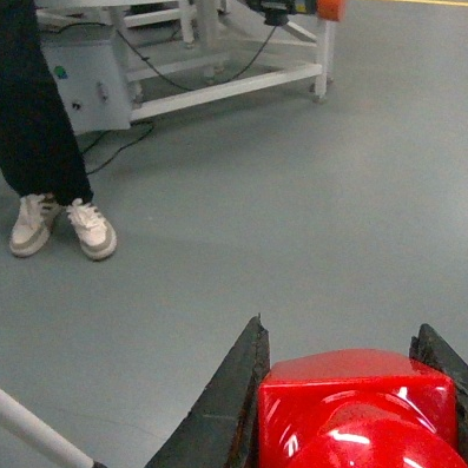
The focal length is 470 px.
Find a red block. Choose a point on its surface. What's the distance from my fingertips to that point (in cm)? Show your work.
Where the fingertips would meet: pixel (337, 336), depth: about 10.1 cm
Red block: pixel (357, 423), depth: about 6.4 cm
Forward = object depth - fingertip depth = 6.4 - 10.1 = -3.7 cm
Right of the fingertips: about -0.1 cm
Down from the fingertips: about 0.4 cm
Total distance = sqrt(forward^2 + right^2 + down^2) = sqrt((-3.7)^2 + (-0.1)^2 + 0.4^2) = 3.7 cm
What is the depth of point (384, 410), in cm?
7.3
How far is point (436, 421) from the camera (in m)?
0.079
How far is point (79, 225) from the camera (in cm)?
144.3
